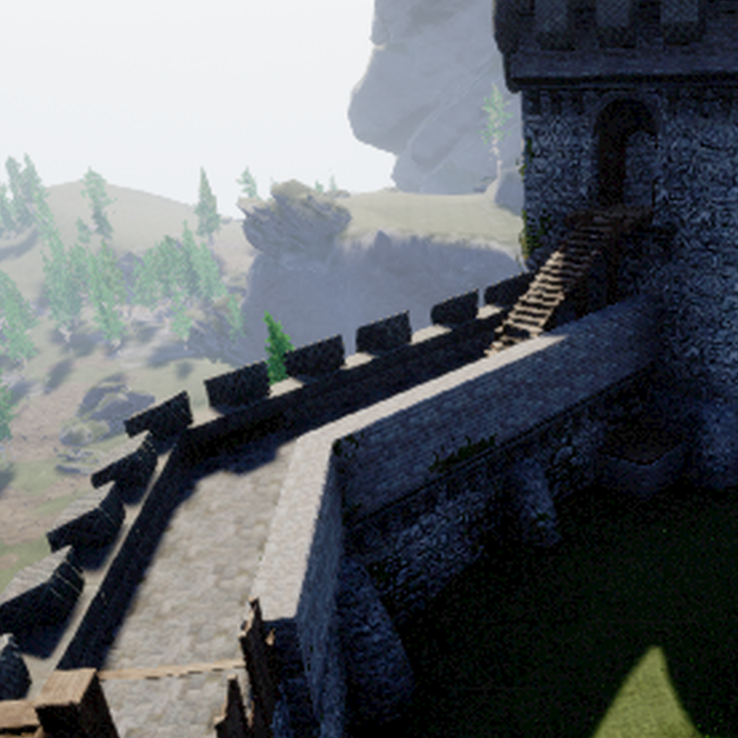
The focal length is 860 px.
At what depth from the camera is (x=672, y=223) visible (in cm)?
3211

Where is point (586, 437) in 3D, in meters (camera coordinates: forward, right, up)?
(32.25, 8.41, -2.72)

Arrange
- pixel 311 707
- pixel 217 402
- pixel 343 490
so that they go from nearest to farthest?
pixel 311 707, pixel 343 490, pixel 217 402

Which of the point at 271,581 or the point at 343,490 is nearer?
the point at 271,581

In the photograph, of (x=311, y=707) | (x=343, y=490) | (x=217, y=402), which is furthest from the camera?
(x=217, y=402)

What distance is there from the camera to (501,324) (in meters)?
30.9

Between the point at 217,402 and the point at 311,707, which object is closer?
the point at 311,707

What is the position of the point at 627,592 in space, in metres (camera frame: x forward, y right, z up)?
(25.96, 8.31, -7.19)

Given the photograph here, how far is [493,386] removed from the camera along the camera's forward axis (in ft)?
88.8

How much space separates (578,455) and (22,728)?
28942 mm

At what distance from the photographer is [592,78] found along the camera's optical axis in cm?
3277

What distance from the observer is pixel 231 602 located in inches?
704

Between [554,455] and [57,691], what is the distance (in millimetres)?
27447

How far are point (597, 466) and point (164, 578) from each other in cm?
1931

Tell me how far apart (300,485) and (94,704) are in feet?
50.8

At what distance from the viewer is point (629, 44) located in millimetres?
31020

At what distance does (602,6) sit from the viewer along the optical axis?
31.2 meters

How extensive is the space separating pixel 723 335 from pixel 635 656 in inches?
546

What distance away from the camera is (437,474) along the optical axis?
25969 millimetres

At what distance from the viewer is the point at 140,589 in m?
18.8

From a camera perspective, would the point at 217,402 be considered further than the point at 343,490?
Yes

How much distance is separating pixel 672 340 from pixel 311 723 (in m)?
23.0

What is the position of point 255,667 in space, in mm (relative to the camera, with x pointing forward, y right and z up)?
(13568, -1847, -4895)
